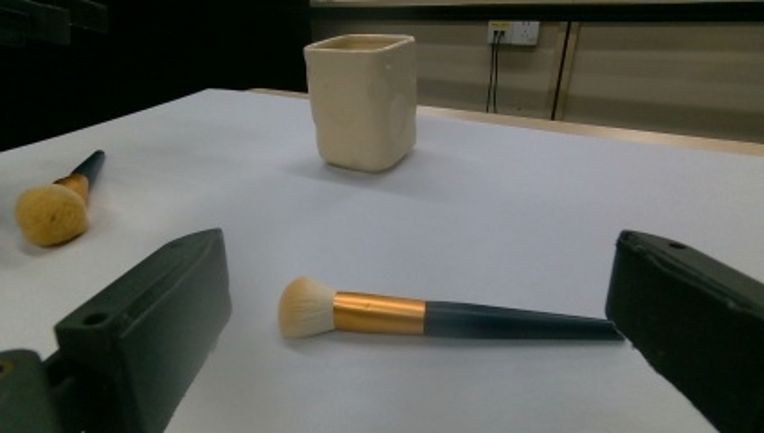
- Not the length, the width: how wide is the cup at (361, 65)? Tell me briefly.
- Just about 9.5 centimeters.
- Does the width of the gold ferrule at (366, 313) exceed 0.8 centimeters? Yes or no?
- yes
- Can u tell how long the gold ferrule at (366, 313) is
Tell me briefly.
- It measures roughly 4.4 centimeters.
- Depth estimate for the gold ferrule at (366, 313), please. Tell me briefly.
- About 19.7 centimeters.
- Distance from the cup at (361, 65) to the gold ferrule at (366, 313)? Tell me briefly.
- Somewhere around 20.1 centimeters.
